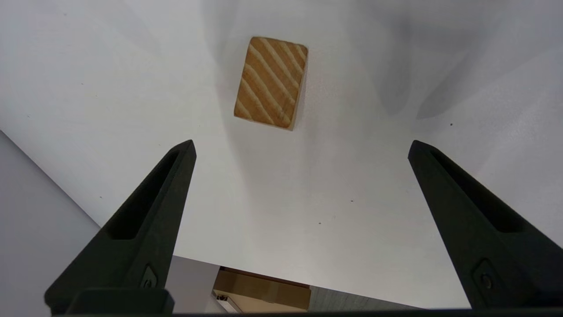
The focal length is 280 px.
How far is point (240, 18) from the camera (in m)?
0.12
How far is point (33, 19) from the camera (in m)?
0.14
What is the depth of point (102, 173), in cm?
24.0
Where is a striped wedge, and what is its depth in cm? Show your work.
Pixel: (272, 82)
Edge pixels: (262, 123), (281, 40)
Size in pixels = sqrt((281 - 262)^2 + (123 - 40)^2) = 85 px
Actual size: about 3.5 cm
Distance from the camera = focal length * actual size / size in pixels = 280 * 3.5 / 85 = 11.5 cm
